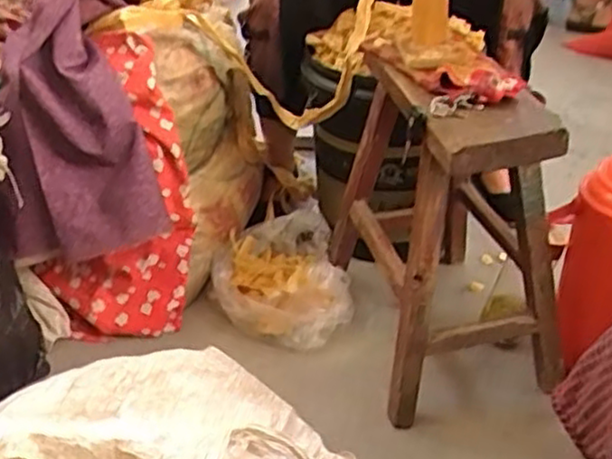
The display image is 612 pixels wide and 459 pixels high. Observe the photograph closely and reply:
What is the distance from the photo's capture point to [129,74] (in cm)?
110.5

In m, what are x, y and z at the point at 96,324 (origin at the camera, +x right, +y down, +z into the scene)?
(-0.351, 0.160, 1.196)

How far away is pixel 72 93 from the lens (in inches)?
43.16

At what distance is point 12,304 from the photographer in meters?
1.016

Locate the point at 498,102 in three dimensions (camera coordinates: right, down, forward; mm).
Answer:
(235, -156, 902)

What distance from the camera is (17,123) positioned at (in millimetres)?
1120

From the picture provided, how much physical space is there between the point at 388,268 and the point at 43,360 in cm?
56.2

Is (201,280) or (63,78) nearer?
(63,78)

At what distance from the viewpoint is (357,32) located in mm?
1208

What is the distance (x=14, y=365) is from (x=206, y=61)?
566 mm

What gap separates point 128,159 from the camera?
109.0cm

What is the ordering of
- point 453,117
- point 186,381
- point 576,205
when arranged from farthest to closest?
point 576,205, point 453,117, point 186,381

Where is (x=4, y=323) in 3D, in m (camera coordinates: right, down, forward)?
(-0.421, 0.132, 0.991)

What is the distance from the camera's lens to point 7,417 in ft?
2.503

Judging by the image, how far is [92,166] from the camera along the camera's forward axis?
112.3cm

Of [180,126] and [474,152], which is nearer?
[474,152]

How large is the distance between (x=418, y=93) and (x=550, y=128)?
18.8 centimetres

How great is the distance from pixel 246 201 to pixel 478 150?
2.203 feet

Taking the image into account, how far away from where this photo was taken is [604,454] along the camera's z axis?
0.718m

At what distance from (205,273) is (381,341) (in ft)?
1.080

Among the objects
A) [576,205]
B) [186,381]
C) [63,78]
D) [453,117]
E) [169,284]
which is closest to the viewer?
[186,381]

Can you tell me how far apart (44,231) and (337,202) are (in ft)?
1.732

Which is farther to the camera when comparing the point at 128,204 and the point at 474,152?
the point at 128,204
